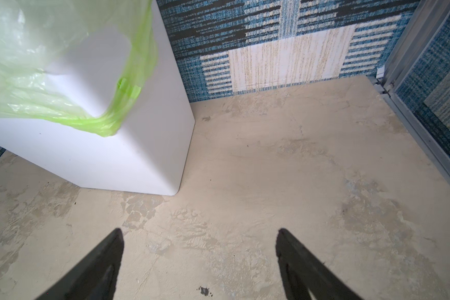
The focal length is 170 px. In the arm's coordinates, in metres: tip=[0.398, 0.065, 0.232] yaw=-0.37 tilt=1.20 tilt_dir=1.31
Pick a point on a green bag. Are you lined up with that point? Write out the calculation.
Green bag: at (16, 28)
Spot straight below the gripper: (237, 280)
Offset right in the image: about -0.093 m
Offset up in the image: about 0.099 m
Image right, in the arm's axes = (cos(yaw), sin(yaw)) = (cos(-0.37), sin(-0.37)) = (0.932, -0.362)
Image up, in the arm's axes = (-sin(yaw), cos(yaw)) = (0.362, 0.932)
Move = offset right * image right + offset up * image up = -0.093 * (0.932, -0.362) + 0.099 * (0.362, 0.932) = (-0.051, 0.126) m
New position = tip + move = (0.398, 0.065) + (-0.051, 0.126) = (0.347, 0.191) m
Distance to move = sqrt((-0.051)^2 + 0.126^2) = 0.136 m
Lined up (within 0.02 m)? 0.136 >= 0.02, so no
